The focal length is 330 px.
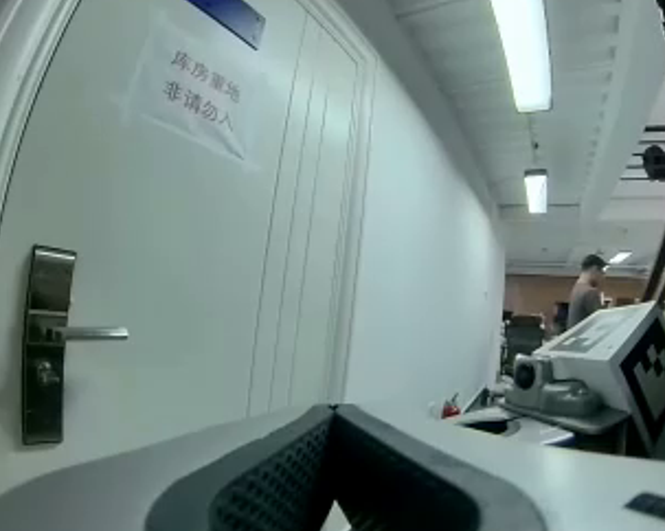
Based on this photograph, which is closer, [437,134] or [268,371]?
[268,371]

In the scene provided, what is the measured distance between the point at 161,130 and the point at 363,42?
0.969 meters

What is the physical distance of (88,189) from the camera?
19.32 inches

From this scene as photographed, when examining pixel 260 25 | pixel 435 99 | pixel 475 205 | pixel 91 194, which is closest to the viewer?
pixel 91 194

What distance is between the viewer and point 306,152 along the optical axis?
0.961m

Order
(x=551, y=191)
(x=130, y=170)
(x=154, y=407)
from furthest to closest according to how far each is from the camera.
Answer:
(x=551, y=191) → (x=154, y=407) → (x=130, y=170)

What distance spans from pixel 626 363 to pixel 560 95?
2620mm

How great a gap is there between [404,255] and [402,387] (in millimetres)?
684

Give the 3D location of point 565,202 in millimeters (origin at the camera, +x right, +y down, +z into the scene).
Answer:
(3079, -797, 3809)

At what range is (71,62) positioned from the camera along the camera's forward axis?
16.89 inches

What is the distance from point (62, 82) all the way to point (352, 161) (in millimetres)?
917

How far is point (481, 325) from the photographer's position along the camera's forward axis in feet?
10.837

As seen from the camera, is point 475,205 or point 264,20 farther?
point 475,205

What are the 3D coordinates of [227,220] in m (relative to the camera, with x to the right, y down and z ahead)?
(-0.246, -0.104, 0.747)

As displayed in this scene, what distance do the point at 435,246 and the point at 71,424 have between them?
1.941 meters

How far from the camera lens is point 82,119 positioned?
18.30 inches

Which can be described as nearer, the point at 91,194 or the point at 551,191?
the point at 91,194

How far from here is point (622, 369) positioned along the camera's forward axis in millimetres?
160

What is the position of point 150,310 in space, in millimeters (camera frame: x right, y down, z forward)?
(-357, 92, 603)

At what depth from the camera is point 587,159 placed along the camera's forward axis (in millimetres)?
2700

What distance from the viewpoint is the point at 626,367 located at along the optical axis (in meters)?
0.160

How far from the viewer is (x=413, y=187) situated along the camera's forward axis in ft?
5.566

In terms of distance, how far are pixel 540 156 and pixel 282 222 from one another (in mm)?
3069
